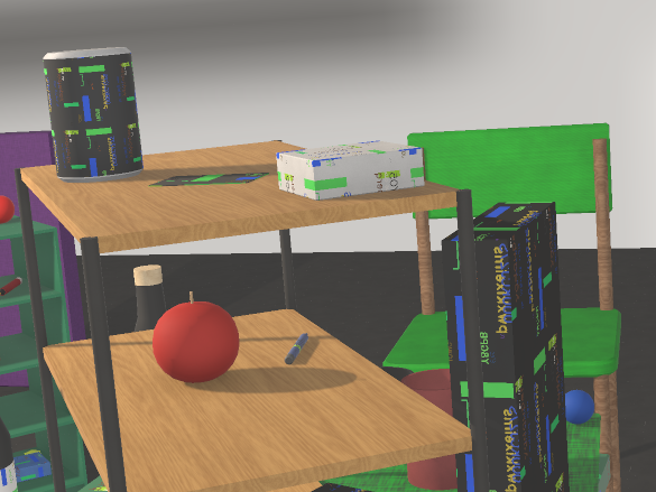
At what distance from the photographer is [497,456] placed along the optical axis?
107.6 cm

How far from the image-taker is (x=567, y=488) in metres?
1.25

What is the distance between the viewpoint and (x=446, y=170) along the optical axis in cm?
275.3

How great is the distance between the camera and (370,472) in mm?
1417

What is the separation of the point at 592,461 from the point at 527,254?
1.263 feet

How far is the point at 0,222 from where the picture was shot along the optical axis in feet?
9.51

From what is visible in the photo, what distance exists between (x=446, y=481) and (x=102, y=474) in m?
0.50

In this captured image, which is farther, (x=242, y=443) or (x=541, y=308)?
(x=541, y=308)

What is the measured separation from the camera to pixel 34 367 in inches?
110.36

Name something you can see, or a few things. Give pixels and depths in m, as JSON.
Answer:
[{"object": "box", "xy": [513, 361], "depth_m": 1.055}, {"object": "ball", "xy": [579, 407], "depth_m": 1.493}]

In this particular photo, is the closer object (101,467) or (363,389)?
(101,467)

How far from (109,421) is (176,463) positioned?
101 millimetres

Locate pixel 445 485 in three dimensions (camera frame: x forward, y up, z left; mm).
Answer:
(1347, -248, -121)

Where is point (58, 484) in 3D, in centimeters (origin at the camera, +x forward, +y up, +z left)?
(133.1, -24.0, 27.1)

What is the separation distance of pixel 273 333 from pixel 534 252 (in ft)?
0.96

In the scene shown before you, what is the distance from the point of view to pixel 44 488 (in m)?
2.87

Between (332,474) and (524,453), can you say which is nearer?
(332,474)

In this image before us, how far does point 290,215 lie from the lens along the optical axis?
2.853 ft
